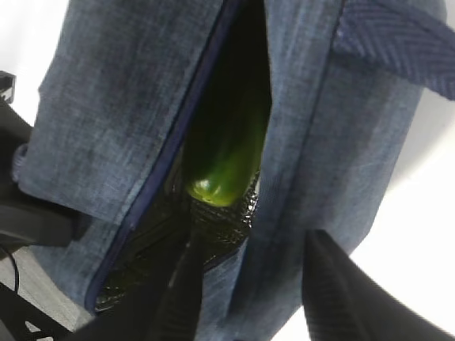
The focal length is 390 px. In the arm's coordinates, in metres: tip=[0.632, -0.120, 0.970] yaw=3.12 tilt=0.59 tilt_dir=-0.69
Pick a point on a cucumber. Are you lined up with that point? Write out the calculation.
Cucumber: at (225, 162)
Spot straight below the gripper: (255, 254)
Gap right in the picture ≈ -0.055 m
Gap up in the picture ≈ 0.025 m
Picture right, in the arm's axes = (cos(yaw), sin(yaw)) = (cos(3.12), sin(3.12)) = (-1.000, 0.022)
Picture up, in the arm's axes = (-sin(yaw), cos(yaw)) = (-0.022, -1.000)
Move = gap right * picture right + gap up * picture up = -0.055 * (-1.000, 0.022) + 0.025 * (-0.022, -1.000) = (0.054, -0.026) m
Goal = tip + move = (0.632, -0.120) + (0.054, -0.026) = (0.686, -0.146) m
Distance to move = sqrt(0.054^2 + (-0.026)^2) = 0.060 m
Lined up (within 0.02 m)? 0.060 >= 0.02, so no
